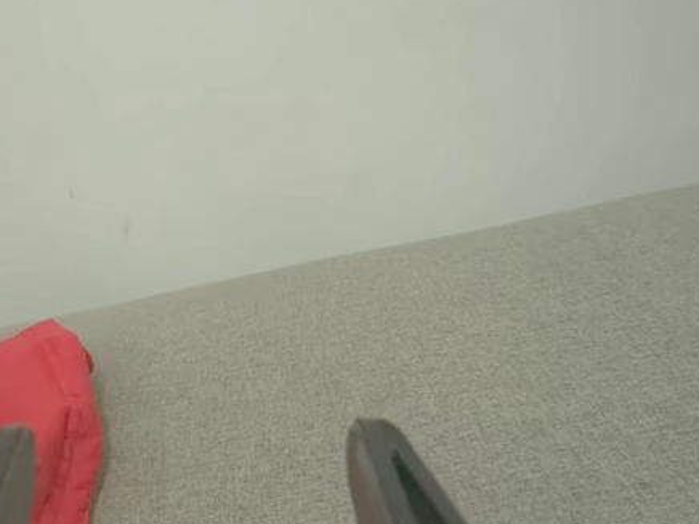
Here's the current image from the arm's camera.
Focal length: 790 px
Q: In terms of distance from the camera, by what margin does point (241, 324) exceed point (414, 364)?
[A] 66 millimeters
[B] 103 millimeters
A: A
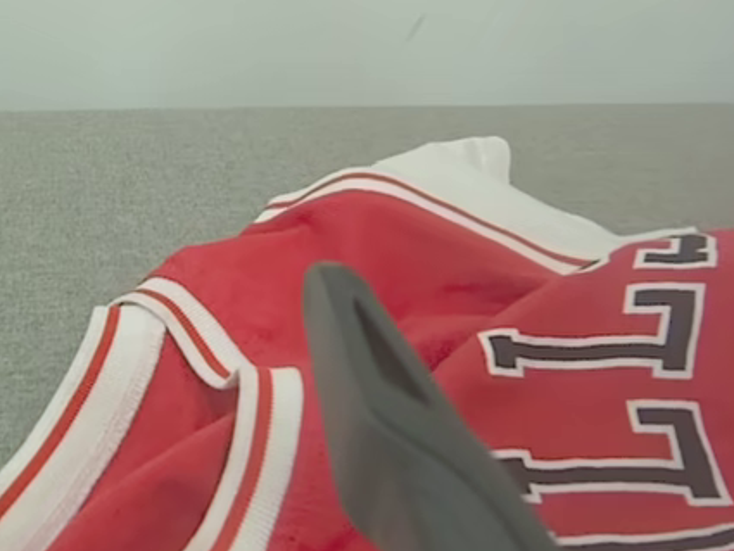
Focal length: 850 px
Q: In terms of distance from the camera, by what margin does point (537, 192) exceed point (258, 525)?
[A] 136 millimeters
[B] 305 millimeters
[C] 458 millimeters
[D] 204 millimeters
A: D
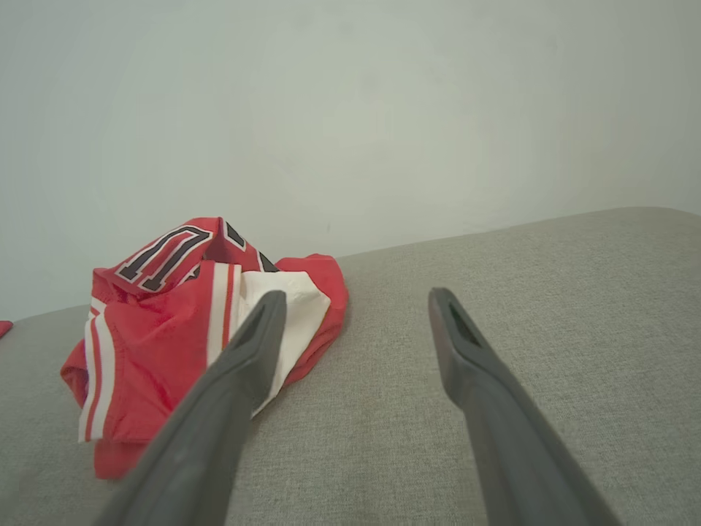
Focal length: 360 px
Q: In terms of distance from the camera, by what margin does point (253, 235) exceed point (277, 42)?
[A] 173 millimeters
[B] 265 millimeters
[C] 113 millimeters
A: C
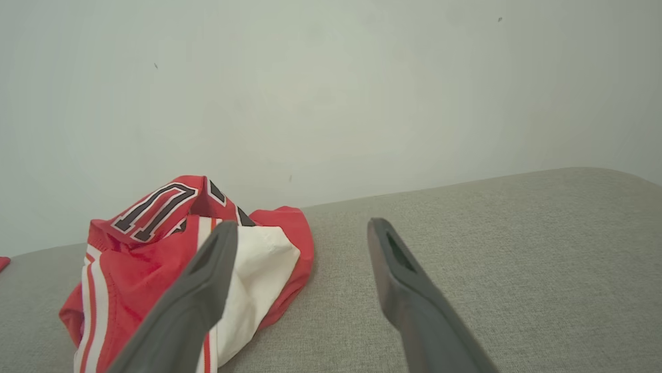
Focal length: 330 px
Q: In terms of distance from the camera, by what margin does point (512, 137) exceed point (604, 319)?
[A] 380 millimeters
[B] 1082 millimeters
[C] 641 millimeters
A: A
